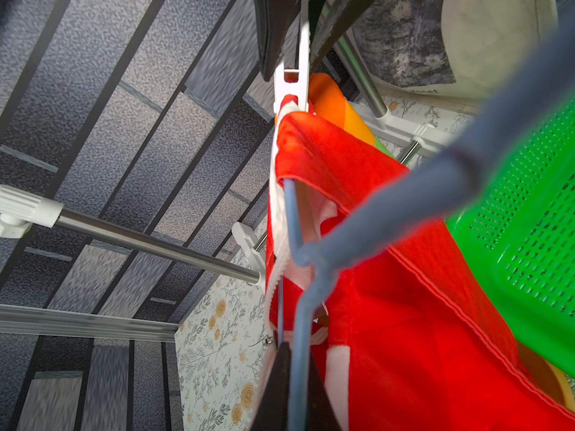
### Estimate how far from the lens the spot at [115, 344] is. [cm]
62.1 cm.

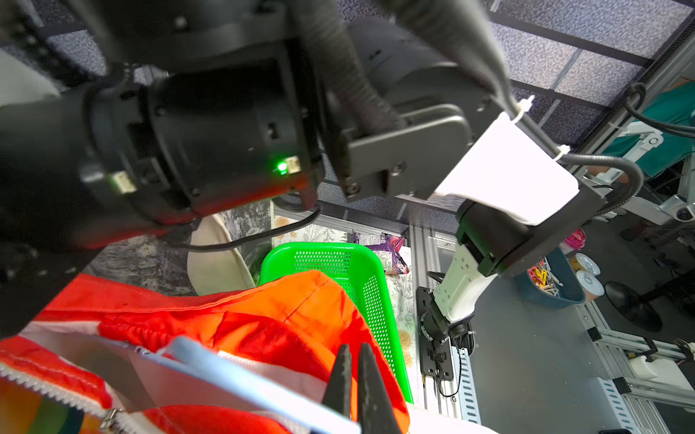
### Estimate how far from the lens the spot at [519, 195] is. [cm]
17.8 cm.

